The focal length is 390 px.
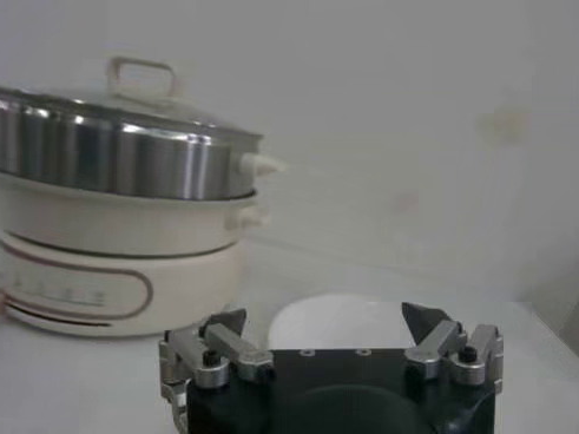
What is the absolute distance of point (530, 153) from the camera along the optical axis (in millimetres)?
706

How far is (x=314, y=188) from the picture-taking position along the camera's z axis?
2.613 feet

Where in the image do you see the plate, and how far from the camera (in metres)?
(335, 320), 0.488 metres

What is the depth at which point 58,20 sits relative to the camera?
859 millimetres

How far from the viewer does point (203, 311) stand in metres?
0.441

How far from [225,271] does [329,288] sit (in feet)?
0.748

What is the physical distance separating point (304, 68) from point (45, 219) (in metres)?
0.569

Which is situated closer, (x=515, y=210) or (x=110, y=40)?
(x=515, y=210)

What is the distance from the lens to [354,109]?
760mm

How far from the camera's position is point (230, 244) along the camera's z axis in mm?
461

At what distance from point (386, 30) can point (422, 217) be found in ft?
1.196

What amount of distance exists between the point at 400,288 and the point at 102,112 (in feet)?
1.763

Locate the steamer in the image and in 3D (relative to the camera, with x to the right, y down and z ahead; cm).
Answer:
[105,153], at (-15.7, -5.4, 34.0)

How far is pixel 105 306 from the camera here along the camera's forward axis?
14.84 inches

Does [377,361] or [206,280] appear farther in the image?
[206,280]

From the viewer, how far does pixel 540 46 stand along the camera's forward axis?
26.71 inches

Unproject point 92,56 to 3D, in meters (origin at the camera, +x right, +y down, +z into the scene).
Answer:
(-0.422, -0.345, 0.856)

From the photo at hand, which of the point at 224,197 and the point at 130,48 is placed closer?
the point at 224,197

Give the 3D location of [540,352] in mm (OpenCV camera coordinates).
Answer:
(344, 185, 508)
